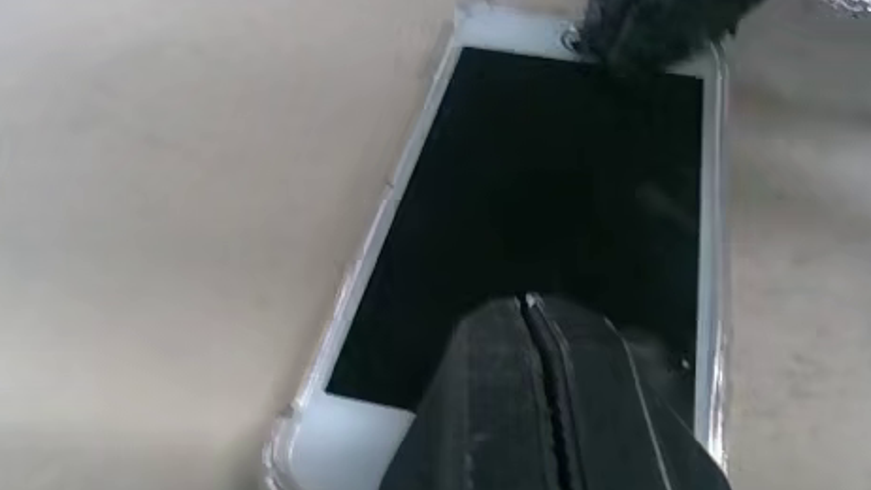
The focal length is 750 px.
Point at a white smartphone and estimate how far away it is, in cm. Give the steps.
Position in the image: (543, 178)
Opposite edges: (352, 266), (725, 271)
Span in pixels = sqrt((725 - 352)^2 + (271 - 266)^2) = 373 px
Physical span ≈ 5.9 cm
Distance from the camera = focal length * physical span / span in pixels = 750 * 5.9 / 373 = 11.9 cm
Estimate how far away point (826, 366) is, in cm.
10.6
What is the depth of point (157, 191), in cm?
13.0
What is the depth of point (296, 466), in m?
0.10
